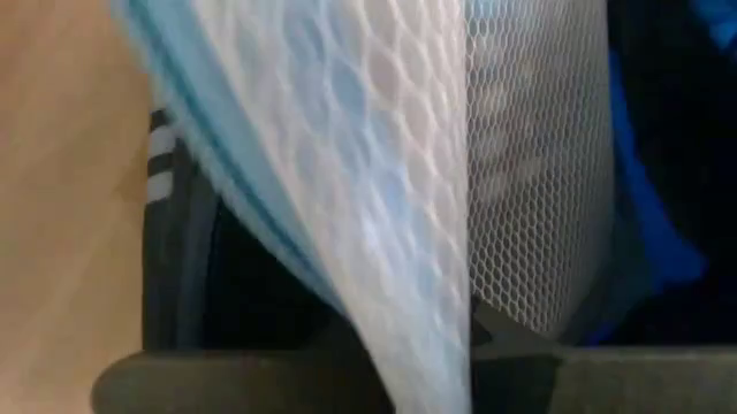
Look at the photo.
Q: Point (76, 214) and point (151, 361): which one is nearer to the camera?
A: Point (151, 361).
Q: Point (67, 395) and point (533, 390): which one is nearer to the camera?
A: Point (533, 390).
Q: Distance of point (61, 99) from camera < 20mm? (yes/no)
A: No.
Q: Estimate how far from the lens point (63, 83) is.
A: 59mm.
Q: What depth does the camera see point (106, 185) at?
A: 65mm.
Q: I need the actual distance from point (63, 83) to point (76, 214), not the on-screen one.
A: 21mm.
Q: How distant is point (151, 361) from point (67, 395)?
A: 47mm.
